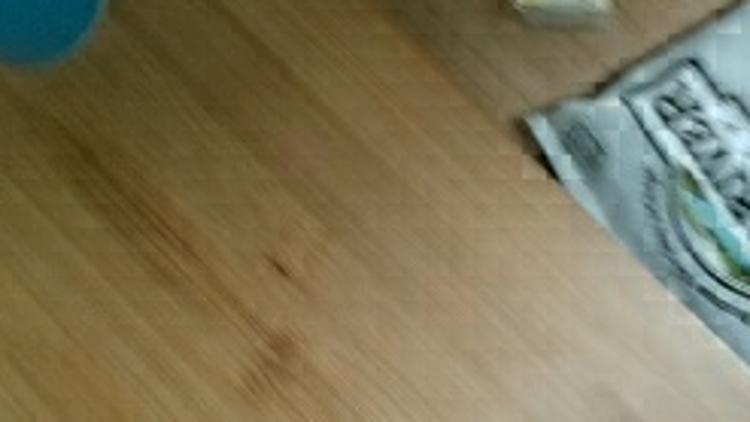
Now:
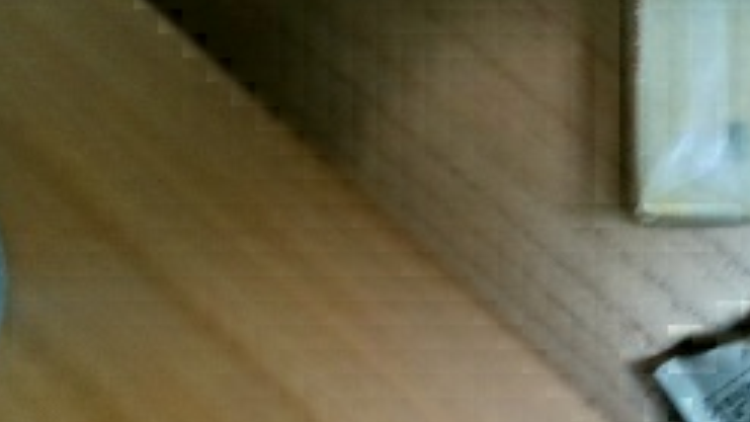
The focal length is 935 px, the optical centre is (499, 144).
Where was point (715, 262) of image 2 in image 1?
[577, 55]
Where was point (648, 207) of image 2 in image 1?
[520, 0]
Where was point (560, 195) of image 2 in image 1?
[471, 2]
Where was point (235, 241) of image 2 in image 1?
out of view
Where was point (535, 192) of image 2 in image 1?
out of view
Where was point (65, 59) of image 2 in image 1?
out of view
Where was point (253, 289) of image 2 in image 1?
[257, 1]
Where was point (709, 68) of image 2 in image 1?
out of view
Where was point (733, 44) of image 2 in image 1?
out of view
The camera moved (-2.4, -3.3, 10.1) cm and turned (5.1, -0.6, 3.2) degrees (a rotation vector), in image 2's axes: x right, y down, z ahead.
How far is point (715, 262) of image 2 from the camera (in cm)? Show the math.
In image 1: (577, 55)
Lens distortion: small
Without the rotation = (577, 55) rotated by (-5.1, 0.6, -3.2) degrees = (584, 134)
Parallax in x = 584 - 715 = -131 px
Pixels from centre = 584 - 499 = 85 px
Depth = (focal length * move right - pixels from centre * move ahead) / parallax = (935 * (-2.4) - 85 * 10.1) / (-131) = (-2244 - 858.5) / (-131) = -3102.5 / (-131) = 23.7 cm
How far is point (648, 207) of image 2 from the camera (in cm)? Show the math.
In image 1: (520, 0)
Lens distortion: small
Without the rotation = (520, 0) rotated by (-5.1, 0.6, -3.2) degrees = (524, 83)
Parallax in x = 524 - 648 = -124 px
Pixels from centre = 524 - 499 = 25 px
Depth = (focal length * move right - pixels from centre * move ahead) / parallax = (935 * (-2.4) - 25 * 10.1) / (-124) = (-2244 - 252.5) / (-124) = -2496.5 / (-124) = 20.1 cm
